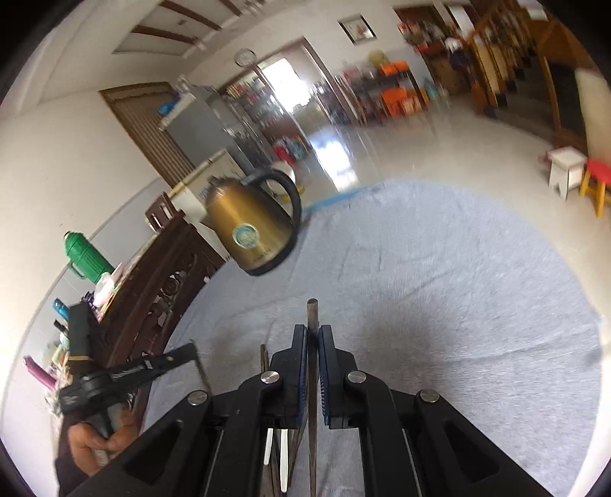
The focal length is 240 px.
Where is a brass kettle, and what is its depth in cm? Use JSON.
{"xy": [253, 226], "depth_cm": 45.4}
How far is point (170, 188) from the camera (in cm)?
208.4
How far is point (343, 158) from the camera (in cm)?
263.0
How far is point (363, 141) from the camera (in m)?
2.775
